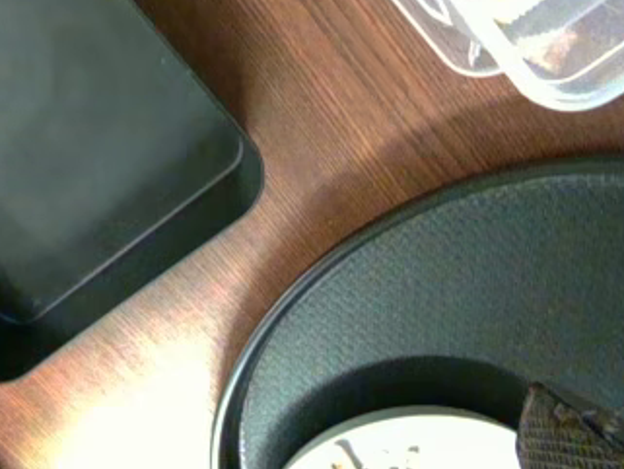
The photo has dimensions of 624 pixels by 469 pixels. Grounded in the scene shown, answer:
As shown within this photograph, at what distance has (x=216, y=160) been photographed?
0.994 ft

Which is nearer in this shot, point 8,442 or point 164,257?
point 164,257

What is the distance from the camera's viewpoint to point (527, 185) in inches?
12.57

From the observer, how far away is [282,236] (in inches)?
12.84

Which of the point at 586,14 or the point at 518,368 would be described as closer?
the point at 586,14

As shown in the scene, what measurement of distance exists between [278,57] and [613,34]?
134mm

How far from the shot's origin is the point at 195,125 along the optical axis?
0.295 m

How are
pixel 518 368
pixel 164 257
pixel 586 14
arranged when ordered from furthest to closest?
pixel 518 368 → pixel 164 257 → pixel 586 14

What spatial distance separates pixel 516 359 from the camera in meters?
0.366

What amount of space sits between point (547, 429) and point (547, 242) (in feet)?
0.842

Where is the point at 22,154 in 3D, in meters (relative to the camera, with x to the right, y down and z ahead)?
(-0.143, -0.039, 0.292)

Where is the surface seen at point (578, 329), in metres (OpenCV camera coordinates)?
(0.138, 0.050, 0.362)

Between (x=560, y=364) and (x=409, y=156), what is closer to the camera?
(x=409, y=156)

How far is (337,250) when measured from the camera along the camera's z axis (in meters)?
0.325

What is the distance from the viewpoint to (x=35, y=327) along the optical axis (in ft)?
1.090

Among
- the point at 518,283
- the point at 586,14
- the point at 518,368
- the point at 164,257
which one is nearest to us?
the point at 586,14

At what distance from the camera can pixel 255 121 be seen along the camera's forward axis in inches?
11.80

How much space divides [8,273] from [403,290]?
0.209m

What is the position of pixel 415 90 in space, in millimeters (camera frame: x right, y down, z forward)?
(47, -67, 301)

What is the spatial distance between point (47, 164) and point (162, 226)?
0.065 metres

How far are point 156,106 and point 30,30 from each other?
6.7 centimetres

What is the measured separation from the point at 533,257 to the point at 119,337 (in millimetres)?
222

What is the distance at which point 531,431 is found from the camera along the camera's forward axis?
10.0cm
